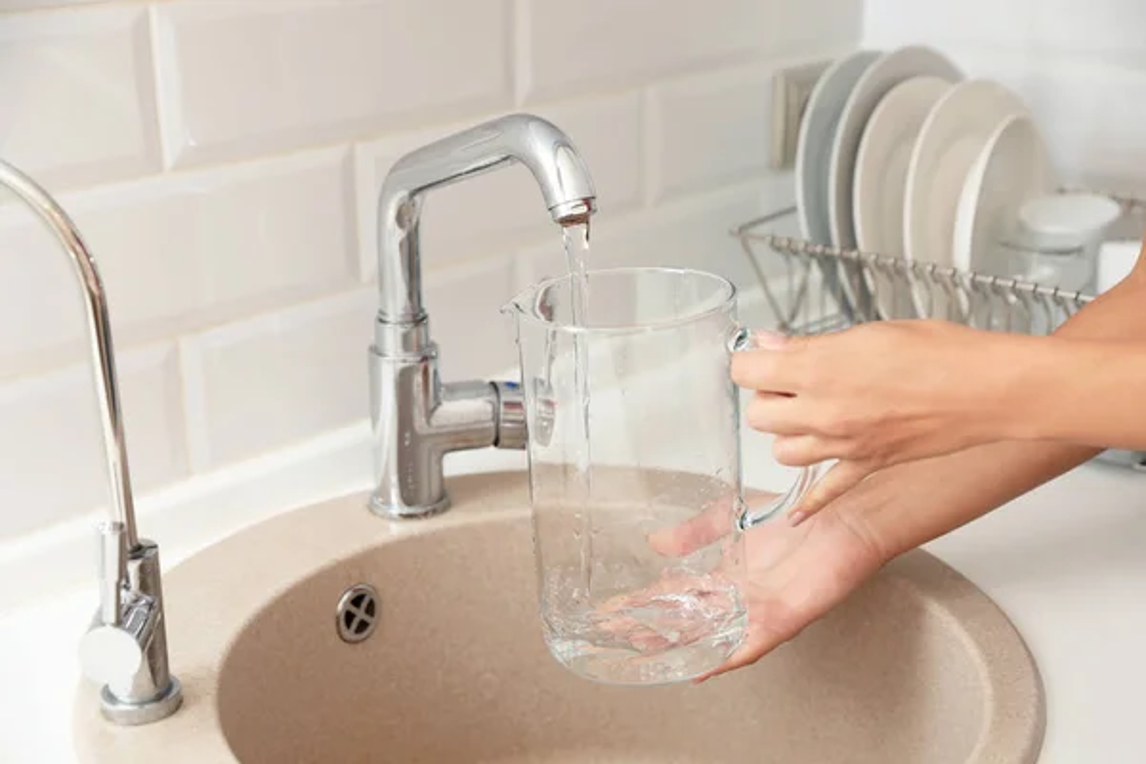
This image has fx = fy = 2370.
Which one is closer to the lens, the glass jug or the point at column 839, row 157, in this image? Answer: That would be the glass jug.
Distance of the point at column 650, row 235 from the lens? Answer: 4.9 feet, roughly.
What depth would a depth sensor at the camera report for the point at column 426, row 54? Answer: The point at column 426, row 54 sits about 4.3 feet away.
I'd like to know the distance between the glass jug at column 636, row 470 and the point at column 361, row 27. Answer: I get 1.0 feet.
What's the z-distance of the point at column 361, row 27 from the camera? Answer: 4.2 feet from the camera.
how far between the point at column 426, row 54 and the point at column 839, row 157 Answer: roughly 0.9 feet
